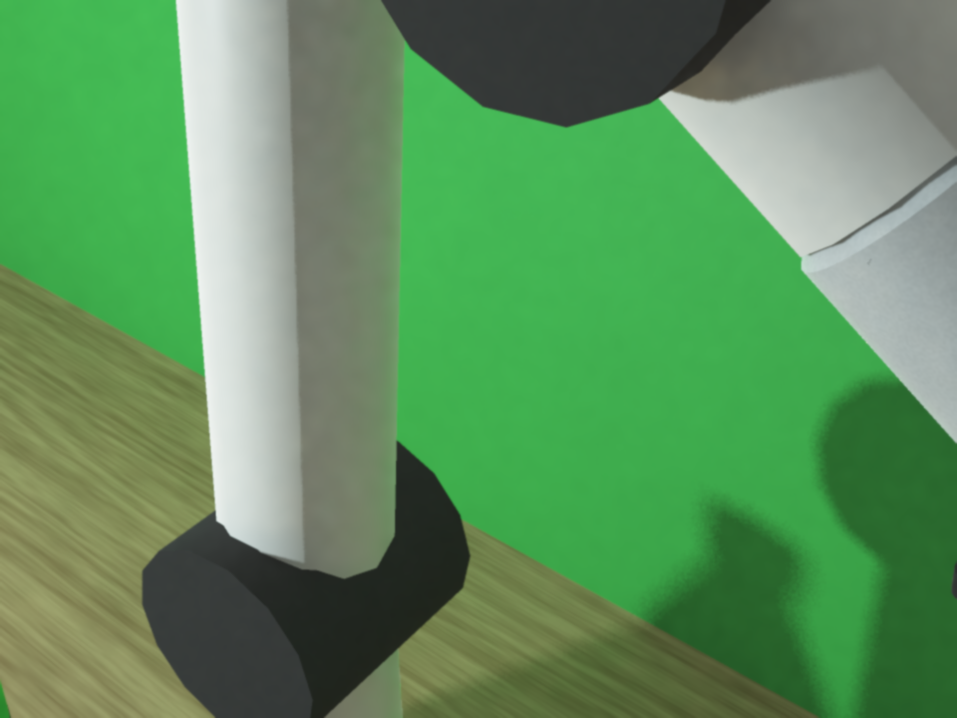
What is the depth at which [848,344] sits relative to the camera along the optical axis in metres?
0.566

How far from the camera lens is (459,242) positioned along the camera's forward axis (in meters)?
0.703

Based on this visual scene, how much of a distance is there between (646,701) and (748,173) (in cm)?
49.1

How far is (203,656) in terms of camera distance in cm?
44.4

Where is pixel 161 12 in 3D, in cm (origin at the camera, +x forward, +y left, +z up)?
(79.4, 18.2, 20.0)

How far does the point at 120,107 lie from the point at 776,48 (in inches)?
28.12

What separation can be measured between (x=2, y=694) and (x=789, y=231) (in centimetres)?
39.4

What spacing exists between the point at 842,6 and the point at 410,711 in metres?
0.526

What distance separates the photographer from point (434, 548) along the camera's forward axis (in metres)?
0.455

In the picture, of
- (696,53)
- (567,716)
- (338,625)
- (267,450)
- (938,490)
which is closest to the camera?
(696,53)

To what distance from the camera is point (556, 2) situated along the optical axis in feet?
0.701

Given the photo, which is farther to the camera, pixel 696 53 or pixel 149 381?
pixel 149 381

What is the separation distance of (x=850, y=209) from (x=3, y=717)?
1.345 feet

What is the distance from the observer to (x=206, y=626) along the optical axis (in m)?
0.434

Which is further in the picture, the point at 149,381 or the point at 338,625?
the point at 149,381

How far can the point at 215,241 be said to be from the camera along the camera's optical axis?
0.364 m

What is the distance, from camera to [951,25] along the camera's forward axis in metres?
0.211

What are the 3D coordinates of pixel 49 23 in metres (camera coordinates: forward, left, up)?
(0.881, 0.275, 0.215)

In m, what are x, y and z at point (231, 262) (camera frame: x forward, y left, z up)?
(0.364, 0.065, 0.025)

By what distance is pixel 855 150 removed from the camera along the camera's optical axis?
0.216m

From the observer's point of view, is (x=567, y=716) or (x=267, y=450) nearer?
(x=267, y=450)

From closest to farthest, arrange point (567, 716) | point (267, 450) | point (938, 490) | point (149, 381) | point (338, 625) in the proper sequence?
point (267, 450) < point (338, 625) < point (938, 490) < point (567, 716) < point (149, 381)

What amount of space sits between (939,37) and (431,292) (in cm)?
53.3
